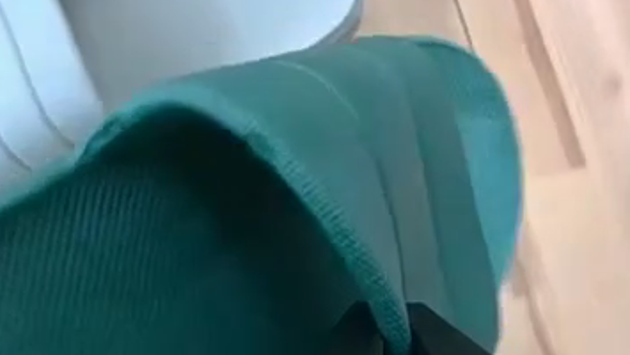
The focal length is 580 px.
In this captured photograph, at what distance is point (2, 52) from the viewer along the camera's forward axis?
0.248 m

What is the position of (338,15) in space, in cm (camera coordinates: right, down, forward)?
(1.1, -7.6, 27.9)

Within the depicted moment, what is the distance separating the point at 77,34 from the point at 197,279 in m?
0.173

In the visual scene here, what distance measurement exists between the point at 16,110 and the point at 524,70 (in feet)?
0.900

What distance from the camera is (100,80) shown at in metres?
0.260

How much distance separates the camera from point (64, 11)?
26.9cm

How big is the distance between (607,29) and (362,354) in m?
0.347

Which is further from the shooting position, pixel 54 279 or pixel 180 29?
pixel 180 29

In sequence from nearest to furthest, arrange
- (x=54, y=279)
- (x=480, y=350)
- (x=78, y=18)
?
(x=480, y=350)
(x=54, y=279)
(x=78, y=18)

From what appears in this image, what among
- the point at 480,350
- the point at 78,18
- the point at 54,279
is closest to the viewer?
the point at 480,350

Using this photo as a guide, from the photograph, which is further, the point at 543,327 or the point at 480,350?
the point at 543,327

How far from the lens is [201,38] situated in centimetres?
28.7

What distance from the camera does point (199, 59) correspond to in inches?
11.15

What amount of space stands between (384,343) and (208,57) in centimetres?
22.4

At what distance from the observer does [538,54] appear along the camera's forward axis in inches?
13.88

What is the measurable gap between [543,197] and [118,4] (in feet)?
0.820

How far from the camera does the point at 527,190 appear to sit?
33.1 cm

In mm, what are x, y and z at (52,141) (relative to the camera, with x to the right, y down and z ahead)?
(-111, -15, 248)

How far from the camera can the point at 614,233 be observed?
0.322 meters

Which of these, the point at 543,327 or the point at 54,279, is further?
the point at 543,327

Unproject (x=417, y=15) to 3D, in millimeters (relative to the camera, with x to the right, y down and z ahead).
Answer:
(64, -100, 363)

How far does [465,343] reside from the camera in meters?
0.083
